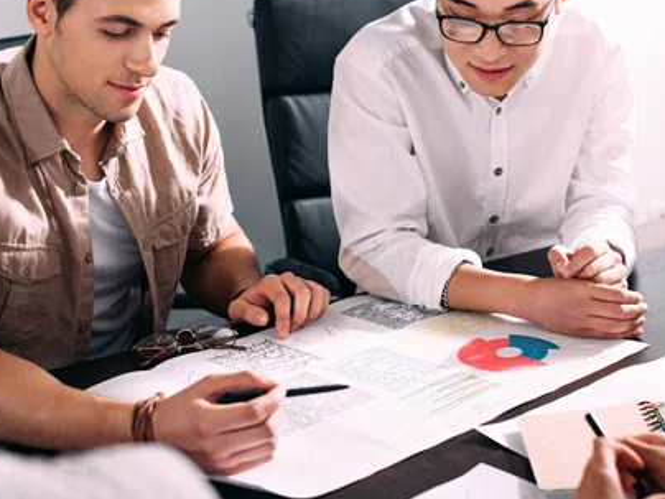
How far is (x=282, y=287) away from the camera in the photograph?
1495mm

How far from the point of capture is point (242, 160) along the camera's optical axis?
2.83 metres

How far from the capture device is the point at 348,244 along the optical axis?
176 cm

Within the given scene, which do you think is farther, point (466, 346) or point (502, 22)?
point (502, 22)

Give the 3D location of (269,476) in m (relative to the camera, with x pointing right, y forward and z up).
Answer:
(-0.06, 1.08, -0.23)

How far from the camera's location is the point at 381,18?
2.02m

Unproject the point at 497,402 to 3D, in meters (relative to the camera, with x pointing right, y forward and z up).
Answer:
(0.19, 1.20, -0.17)

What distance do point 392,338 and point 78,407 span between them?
1.41ft

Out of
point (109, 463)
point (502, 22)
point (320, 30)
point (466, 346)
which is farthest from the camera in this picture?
point (320, 30)

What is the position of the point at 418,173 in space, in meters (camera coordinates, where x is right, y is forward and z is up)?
(0.15, 1.81, 0.13)

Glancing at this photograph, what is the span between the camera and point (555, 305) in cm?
141

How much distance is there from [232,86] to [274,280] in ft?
4.45

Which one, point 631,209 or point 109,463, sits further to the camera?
point 631,209

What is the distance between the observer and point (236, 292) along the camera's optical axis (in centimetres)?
175

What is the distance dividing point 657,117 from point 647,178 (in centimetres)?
18

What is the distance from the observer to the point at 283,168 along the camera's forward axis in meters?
2.16

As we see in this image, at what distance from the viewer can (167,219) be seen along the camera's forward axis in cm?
175

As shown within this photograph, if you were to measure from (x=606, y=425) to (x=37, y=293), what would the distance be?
0.88 meters

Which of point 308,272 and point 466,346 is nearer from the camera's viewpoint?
point 466,346

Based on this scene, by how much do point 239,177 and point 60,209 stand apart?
4.20 feet

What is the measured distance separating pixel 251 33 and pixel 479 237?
3.55 feet

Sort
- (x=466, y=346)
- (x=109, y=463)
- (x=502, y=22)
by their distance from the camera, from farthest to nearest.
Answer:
(x=502, y=22) → (x=466, y=346) → (x=109, y=463)

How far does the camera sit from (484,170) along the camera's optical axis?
1914mm
